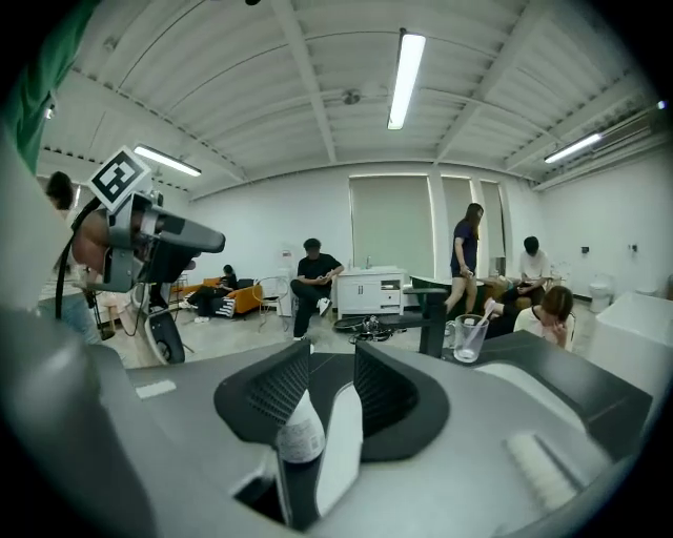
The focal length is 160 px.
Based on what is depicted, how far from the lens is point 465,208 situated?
8.365 ft

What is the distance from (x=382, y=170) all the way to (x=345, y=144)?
0.865 metres

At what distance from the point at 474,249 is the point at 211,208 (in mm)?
5097

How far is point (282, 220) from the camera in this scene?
9.815 feet

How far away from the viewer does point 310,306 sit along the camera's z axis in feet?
6.046

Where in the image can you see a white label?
[301, 431]

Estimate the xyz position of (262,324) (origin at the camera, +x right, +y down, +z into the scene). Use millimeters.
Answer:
(-1123, 949, 2339)

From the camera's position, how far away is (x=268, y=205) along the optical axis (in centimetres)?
301.1

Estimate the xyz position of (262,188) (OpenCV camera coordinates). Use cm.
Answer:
(-148.0, -159.3, 301.6)

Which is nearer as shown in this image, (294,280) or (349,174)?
(294,280)

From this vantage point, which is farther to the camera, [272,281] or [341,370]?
[272,281]

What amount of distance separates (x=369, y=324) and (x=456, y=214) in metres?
2.677

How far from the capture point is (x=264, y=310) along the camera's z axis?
295.4 cm

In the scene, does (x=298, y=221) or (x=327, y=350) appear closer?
(x=327, y=350)

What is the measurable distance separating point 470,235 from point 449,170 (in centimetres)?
186.7

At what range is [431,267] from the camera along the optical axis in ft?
8.952

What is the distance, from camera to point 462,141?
185.3cm

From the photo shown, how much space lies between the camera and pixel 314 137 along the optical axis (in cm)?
208.5
